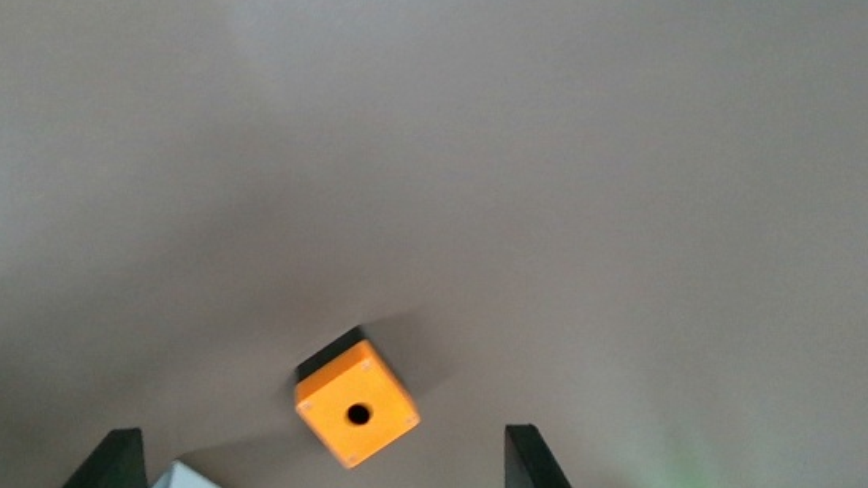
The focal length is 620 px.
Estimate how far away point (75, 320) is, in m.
0.513
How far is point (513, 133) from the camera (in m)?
0.515
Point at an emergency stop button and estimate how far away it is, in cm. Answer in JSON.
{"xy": [352, 400], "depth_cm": 49.2}
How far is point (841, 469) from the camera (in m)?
0.655
